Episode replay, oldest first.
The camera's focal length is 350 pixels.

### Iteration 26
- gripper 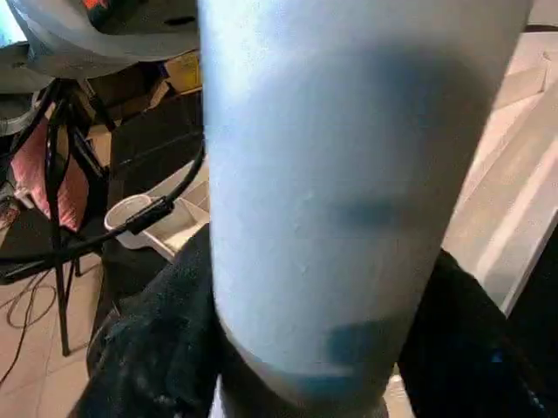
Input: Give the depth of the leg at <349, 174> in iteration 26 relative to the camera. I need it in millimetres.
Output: 47 mm

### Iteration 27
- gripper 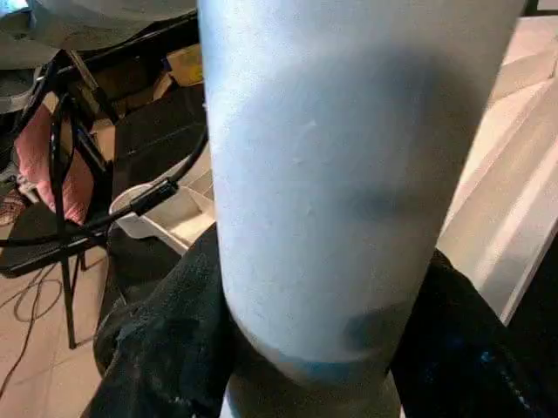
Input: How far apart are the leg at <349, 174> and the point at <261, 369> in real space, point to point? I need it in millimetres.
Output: 47 mm

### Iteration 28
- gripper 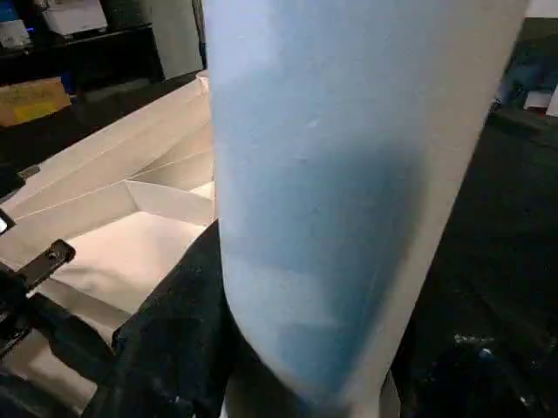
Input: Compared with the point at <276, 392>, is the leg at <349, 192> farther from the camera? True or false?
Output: false
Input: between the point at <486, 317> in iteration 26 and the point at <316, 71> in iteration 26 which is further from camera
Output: the point at <486, 317> in iteration 26
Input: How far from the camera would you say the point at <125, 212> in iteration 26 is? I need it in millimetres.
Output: 387 mm

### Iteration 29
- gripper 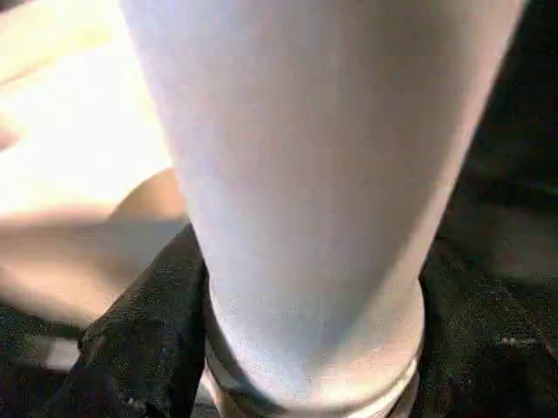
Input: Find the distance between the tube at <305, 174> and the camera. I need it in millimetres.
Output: 47 mm
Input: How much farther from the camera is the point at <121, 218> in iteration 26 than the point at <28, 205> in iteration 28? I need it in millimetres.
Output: 59 mm
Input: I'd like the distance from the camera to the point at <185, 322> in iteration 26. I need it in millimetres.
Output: 63 mm
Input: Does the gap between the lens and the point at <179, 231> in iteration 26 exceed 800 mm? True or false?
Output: false
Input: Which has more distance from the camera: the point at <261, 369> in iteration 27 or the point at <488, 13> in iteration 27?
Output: the point at <261, 369> in iteration 27
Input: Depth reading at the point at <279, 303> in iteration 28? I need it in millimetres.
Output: 62 mm
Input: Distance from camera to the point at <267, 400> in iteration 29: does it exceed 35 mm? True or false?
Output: true
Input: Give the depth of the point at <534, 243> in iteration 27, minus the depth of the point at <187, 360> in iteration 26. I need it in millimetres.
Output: 149 mm
